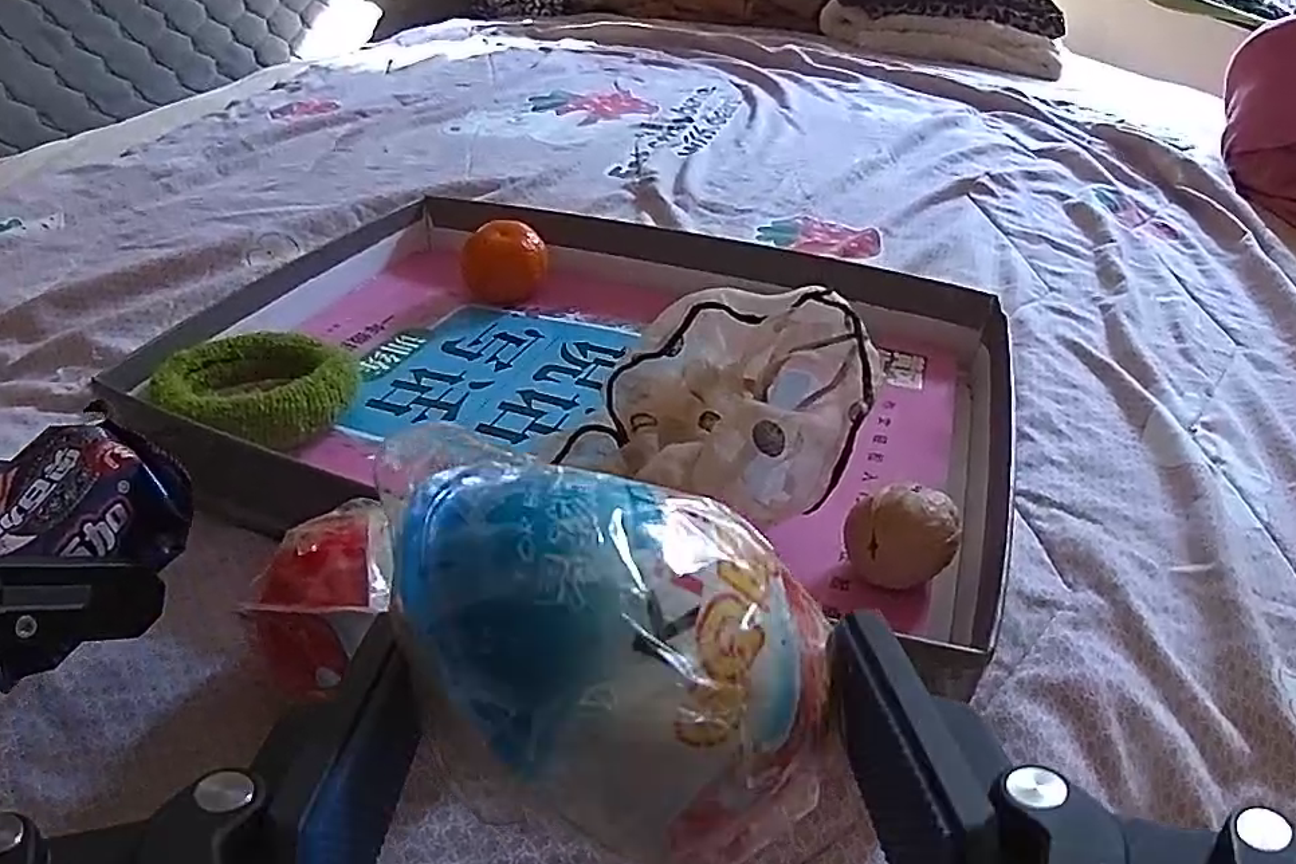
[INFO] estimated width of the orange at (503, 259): 4.1 cm
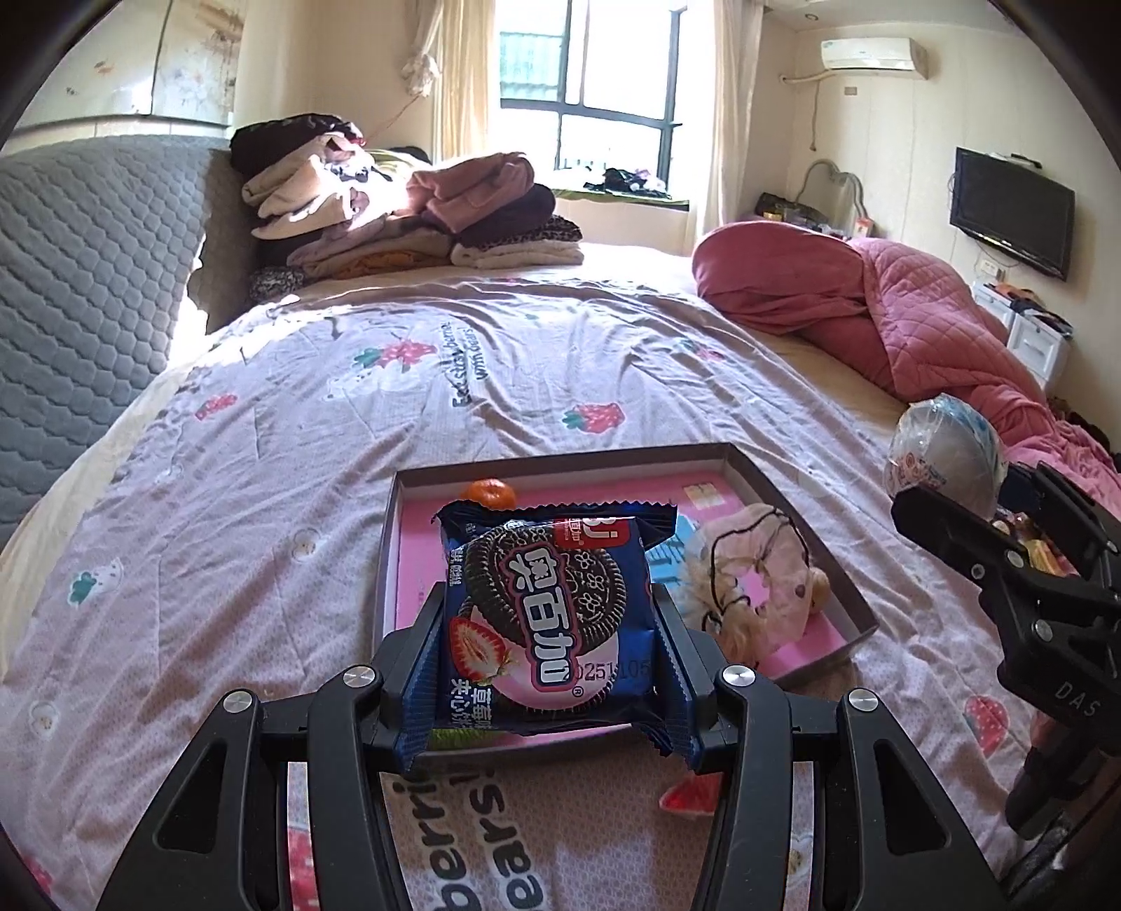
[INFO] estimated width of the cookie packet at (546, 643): 5.0 cm
